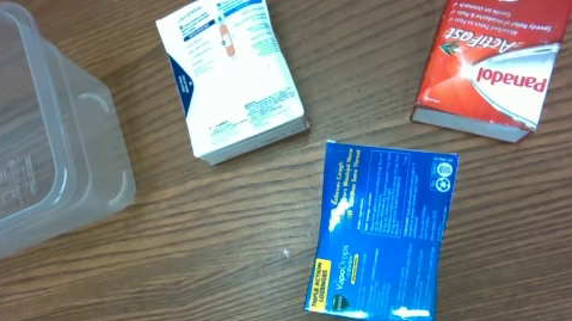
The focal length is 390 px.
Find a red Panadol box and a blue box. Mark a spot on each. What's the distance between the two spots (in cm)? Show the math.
Red Panadol box: pixel (493, 65), depth ≈ 23.3 cm
Blue box: pixel (386, 233), depth ≈ 23.8 cm
Difference in the image plane ≈ 12.1 cm
Depth difference = 23.8 − 23.3 = 0.5 cm
Total distance = √(difference in the image plane² + depth difference²) = √(12.1² + 0.5²) = 12.1 cm
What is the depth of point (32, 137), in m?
0.339
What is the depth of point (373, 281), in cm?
23.8
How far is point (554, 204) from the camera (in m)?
0.247
